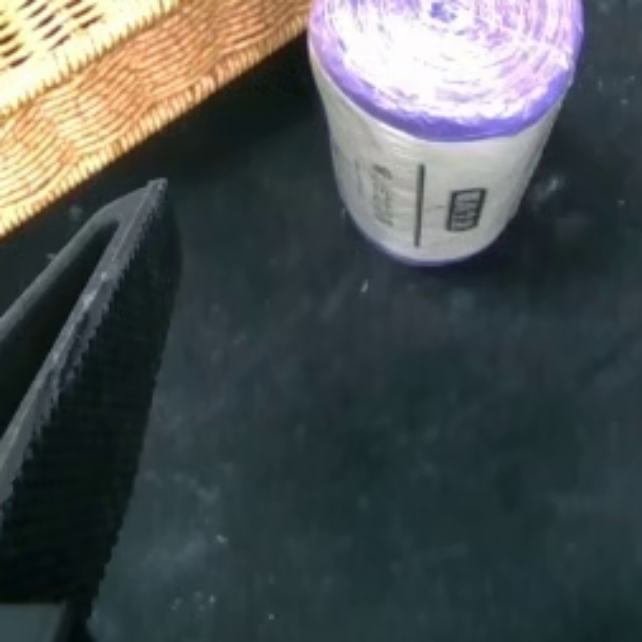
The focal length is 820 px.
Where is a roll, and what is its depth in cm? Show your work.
Position in the image: (445, 26)
Opposite edges: (310, 22), (551, 122)
Size in pixels = √((551 − 310)² + (122 − 22)²) = 261 px
Physical size ≈ 6.0 cm
Distance = focal length × physical size / size in pixels = 820 × 6.0 / 261 = 18.9 cm
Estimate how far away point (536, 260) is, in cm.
29.1
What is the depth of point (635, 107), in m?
0.311
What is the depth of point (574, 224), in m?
0.296
